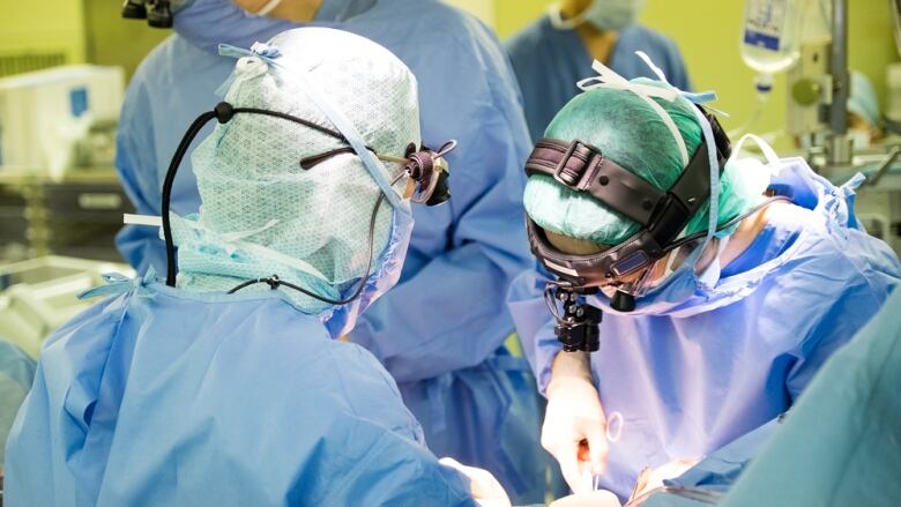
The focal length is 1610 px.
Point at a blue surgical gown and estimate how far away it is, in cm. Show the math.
Location: (728, 333)
Endpoints: (603, 405), (877, 239)
Apparent size = sqrt((877 - 603)^2 + (405 - 239)^2) = 320 px
Actual size: about 38.3 cm
Depth = focal length * actual size / apparent size = 1610 * 38.3 / 320 = 192.7 cm
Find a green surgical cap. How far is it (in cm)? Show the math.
Location: (630, 151)
Endpoints: (523, 195), (701, 138)
Apparent size = sqrt((701 - 523)^2 + (195 - 138)^2) = 187 px
Actual size: about 20.9 cm
Depth = focal length * actual size / apparent size = 1610 * 20.9 / 187 = 179.9 cm
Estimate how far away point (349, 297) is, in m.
1.792
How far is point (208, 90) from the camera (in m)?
2.254
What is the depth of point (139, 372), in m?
1.634
